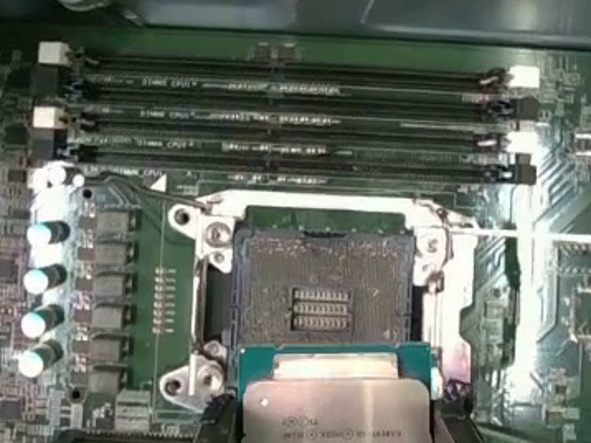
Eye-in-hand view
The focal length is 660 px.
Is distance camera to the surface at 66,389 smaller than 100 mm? No.
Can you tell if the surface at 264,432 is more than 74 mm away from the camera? Yes.
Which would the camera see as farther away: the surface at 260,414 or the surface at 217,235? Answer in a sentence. I think the surface at 217,235.
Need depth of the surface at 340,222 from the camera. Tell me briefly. 219 mm from the camera.
